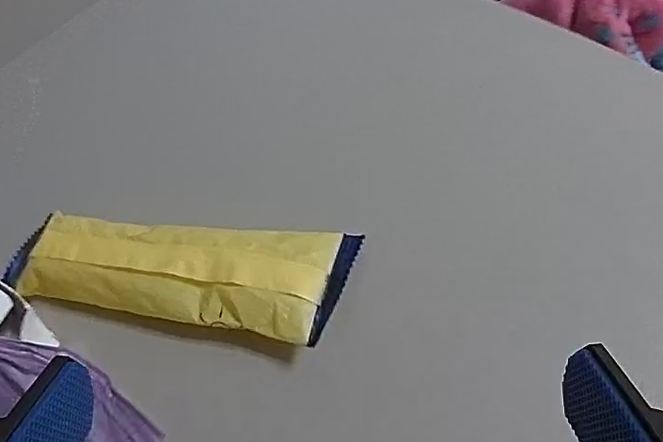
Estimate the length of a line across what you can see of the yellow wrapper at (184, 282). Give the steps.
Real span ≈ 3.6 cm
Edge pixels: (178, 321), (194, 226)
Span in the image = √((194 − 178)² + (321 − 226)²) = 96 px
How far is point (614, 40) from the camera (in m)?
0.314
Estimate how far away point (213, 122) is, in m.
0.280
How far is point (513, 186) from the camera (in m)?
0.217
